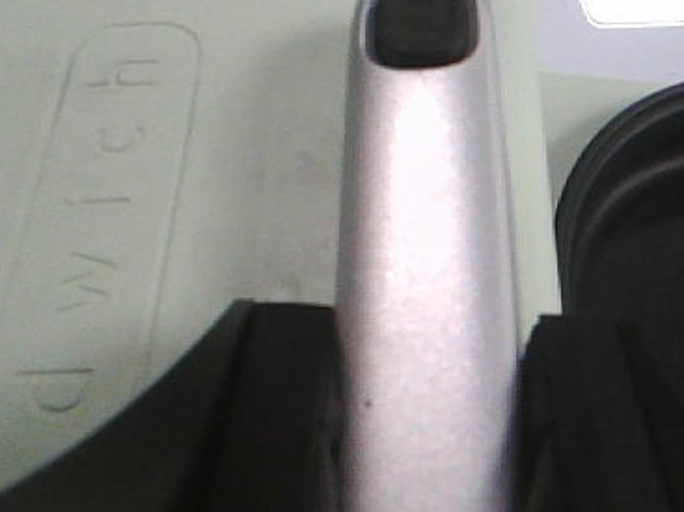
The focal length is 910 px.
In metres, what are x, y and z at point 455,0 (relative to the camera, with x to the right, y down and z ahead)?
(0.017, -0.039, 0.136)

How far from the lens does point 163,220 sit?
172mm

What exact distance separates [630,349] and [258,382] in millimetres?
43

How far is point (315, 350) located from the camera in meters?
0.11

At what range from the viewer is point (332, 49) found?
19.1 centimetres

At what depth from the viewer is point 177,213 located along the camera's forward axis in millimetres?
173

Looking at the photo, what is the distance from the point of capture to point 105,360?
15.8 centimetres

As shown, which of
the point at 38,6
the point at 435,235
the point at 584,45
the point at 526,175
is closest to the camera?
the point at 435,235

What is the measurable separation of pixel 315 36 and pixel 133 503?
133 millimetres

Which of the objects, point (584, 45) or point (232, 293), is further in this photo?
point (584, 45)

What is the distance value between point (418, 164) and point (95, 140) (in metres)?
0.08

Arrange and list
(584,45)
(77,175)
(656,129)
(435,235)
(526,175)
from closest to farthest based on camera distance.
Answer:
(435,235) < (526,175) < (77,175) < (656,129) < (584,45)

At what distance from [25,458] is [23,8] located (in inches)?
3.88

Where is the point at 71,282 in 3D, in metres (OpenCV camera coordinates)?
(-0.046, 0.004, 0.166)

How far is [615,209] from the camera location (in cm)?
25.2

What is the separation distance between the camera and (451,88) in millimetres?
127

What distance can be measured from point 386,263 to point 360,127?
0.074ft

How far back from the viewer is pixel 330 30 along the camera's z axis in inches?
7.63

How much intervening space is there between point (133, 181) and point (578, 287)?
4.60 inches

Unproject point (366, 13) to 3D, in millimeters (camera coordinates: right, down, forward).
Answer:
(4, -37, 137)

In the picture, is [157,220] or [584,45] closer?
[157,220]

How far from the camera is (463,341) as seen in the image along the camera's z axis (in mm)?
111

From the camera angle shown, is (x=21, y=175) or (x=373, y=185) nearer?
(x=373, y=185)
